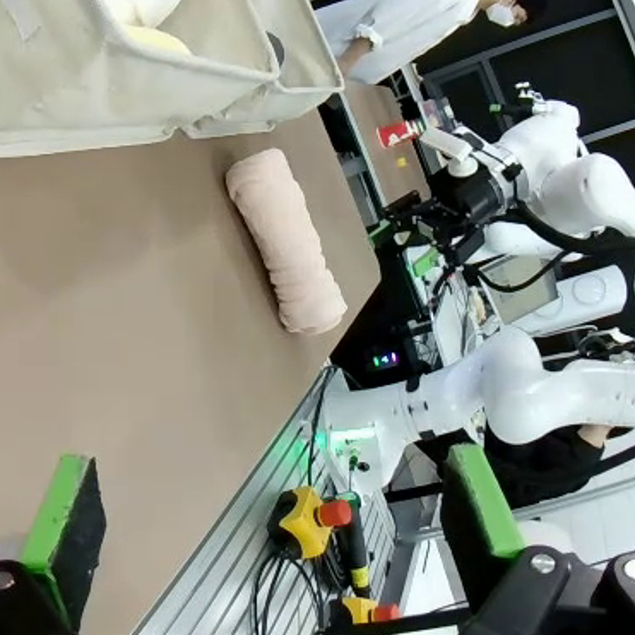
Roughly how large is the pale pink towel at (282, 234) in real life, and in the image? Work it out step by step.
Real size ≈ 20.7 cm
Edges: (251, 158), (322, 330)
Apparent size = √((322 − 251)² + (330 − 158)²) = 186 px
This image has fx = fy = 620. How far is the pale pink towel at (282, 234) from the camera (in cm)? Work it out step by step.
Depth = focal length × real size / apparent size = 620 × 20.7 / 186 = 69.0 cm
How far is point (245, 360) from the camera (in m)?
0.614
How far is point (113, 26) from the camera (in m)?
0.306
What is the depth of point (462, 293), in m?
2.762
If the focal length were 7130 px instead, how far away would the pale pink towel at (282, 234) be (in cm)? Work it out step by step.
Depth = focal length × real size / apparent size = 7130 × 20.7 / 186 = 793.5 cm
